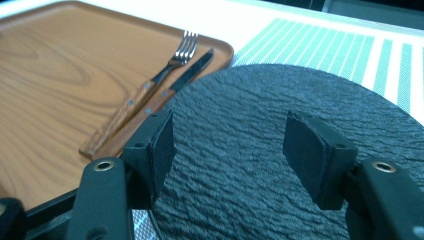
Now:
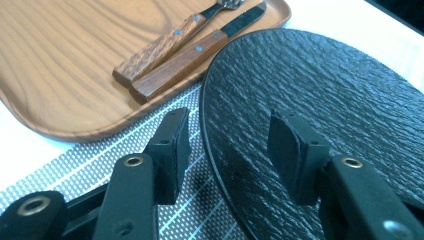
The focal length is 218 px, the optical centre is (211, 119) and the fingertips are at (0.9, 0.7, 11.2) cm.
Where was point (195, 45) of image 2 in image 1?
[145, 109]
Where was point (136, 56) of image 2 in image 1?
[96, 133]
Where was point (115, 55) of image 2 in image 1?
[84, 136]
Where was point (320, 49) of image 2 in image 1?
[259, 76]
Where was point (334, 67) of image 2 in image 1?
[275, 87]
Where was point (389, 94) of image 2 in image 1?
[332, 96]
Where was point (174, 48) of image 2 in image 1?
[128, 117]
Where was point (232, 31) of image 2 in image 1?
[180, 85]
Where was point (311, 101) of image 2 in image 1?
[255, 125]
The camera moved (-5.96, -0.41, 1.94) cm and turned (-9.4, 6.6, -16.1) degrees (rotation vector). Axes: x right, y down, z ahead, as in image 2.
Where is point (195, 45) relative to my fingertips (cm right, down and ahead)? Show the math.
In image 1: (145, 109)
Lens distortion: small
With the camera's turn undone = (145, 109) rotated by (9.4, -6.6, 16.1) degrees = (125, 49)
Disparity in x = 125 - 195 = -70 px
Pixels from centre = 125 - 211 = -86 px
Depth = (focal length * move right - pixels from centre * move ahead) / disparity = (218 * (-5.96) - (-86) * 1.94) / (-70) = (-1299.28 - (-166.84)) / (-70) = -1132.44 / (-70) = 16.2 cm
Right of the camera = (x - centre x) * depth / focal length = (195 - 211) * 16.2 / 218 = -1.2 cm
Down from the camera = (y - centre y) * depth / focal length = (45 - 119) * 16.2 / 218 = -5.5 cm
Offset = (right, down, depth) - fingertips = (-1.2, -5.5, 16.2) - (0.9, 0.7, 11.2) = (-2.1, -6.2, 5.0) cm
Between the fingers? no
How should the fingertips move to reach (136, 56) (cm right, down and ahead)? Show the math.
In image 1: (96, 133)
Lens distortion: small
With the camera's turn undone = (96, 133) rotated by (9.4, -6.6, 16.1) degrees = (66, 58)
Disparity in x = 66 - 136 = -70 px
Pixels from centre = 66 - 211 = -145 px
Depth = (focal length * move right - pixels from centre * move ahead) / disparity = (218 * (-5.96) - (-145) * 1.94) / (-70) = (-1299.28 - (-281.3)) / (-70) = -1017.98 / (-70) = 14.5 cm
Right of the camera = (x - centre x) * depth / focal length = (136 - 211) * 14.5 / 218 = -5.0 cm
Down from the camera = (y - centre y) * depth / focal length = (56 - 119) * 14.5 / 218 = -4.2 cm
Offset = (right, down, depth) - fingertips = (-5.0, -4.2, 14.5) - (0.9, 0.7, 11.2) = (-5.9, -4.9, 3.3) cm
Between the fingers? no
